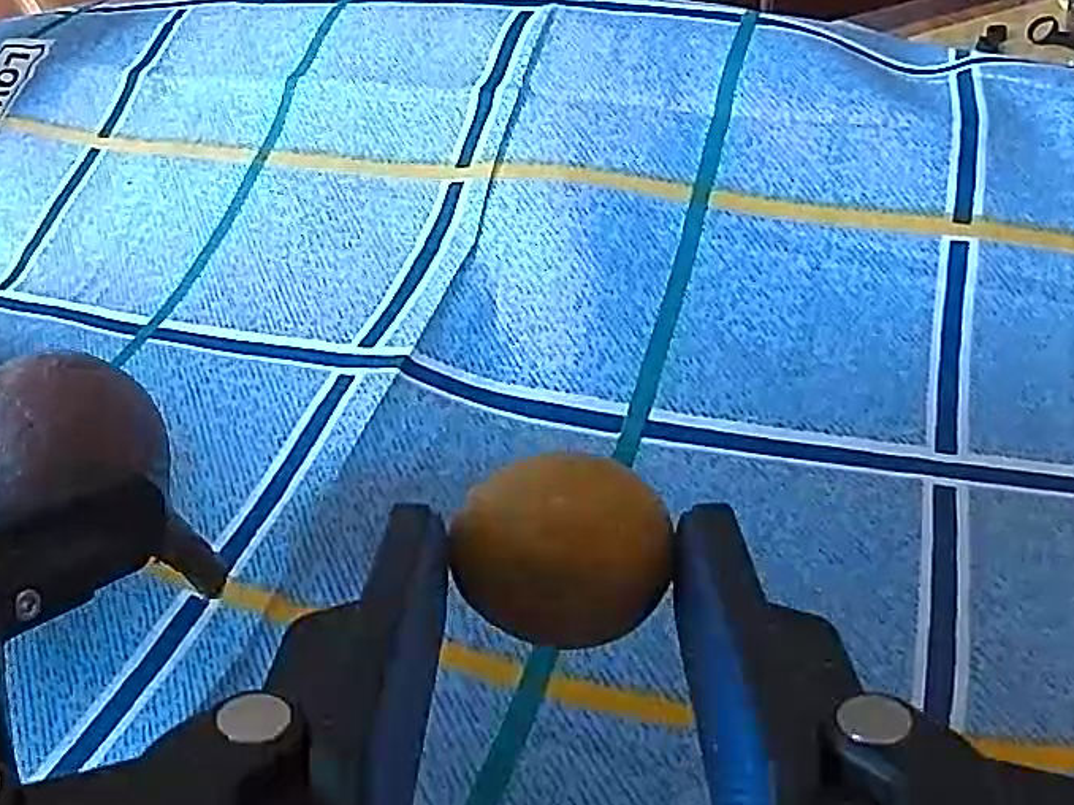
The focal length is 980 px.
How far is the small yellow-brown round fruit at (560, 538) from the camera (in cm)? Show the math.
True span ≈ 2.5 cm
Opposite edges: (556, 453), (566, 648)
Apparent span = √((566 − 556)² + (648 − 453)²) = 195 px
Distance from the camera = focal length × true span ÷ apparent span = 980 × 2.5 ÷ 195 = 12.6 cm
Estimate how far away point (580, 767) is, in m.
0.161
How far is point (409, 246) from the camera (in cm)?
29.7
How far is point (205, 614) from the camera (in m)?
0.193
